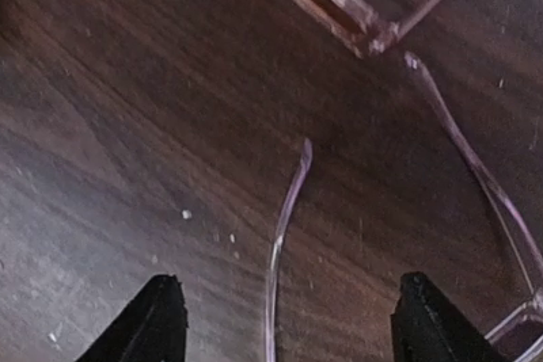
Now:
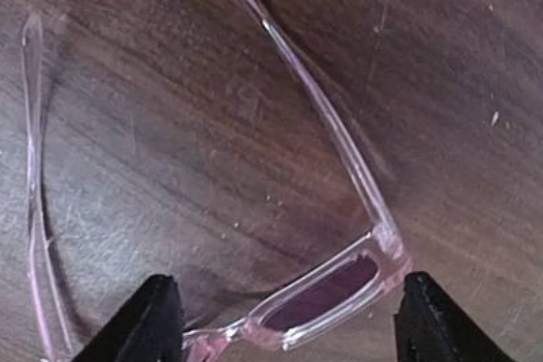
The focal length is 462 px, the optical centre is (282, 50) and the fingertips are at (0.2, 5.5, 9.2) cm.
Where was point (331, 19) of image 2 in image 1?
[501, 141]
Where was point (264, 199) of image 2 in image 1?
[453, 283]
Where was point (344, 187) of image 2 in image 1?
[507, 269]
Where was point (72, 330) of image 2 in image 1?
out of view
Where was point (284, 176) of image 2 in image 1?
[469, 263]
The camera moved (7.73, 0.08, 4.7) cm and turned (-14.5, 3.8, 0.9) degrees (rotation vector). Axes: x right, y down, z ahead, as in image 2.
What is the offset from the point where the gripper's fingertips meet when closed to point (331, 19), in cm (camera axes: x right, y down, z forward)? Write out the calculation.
Match in image 1: (501, 141)
Lens distortion: too large to triangulate
Depth by eye: about 17.4 cm
Right of the camera = (x - centre x) * depth / focal length = (331 - 282) * 17.4 / 462 = 1.8 cm
Down from the camera = (y - centre y) * depth / focal length = (19 - 50) * 17.4 / 462 = -1.2 cm
From the fingertips = (right, down, depth) - fingertips = (1.8, -1.2, 17.4) - (0.2, 5.5, 9.2) = (1.6, -6.7, 8.2) cm
Between the fingers? no
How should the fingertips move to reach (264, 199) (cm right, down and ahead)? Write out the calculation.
Match in image 1: (453, 283)
Lens distortion: too large to triangulate
Depth by eye: about 17.3 cm
Right of the camera: about -0.7 cm
Down from the camera: about 5.8 cm
From the fingertips = (right, down, depth) - fingertips = (-0.7, 5.8, 17.3) - (0.2, 5.5, 9.2) = (-0.9, 0.3, 8.1) cm
Between the fingers? no
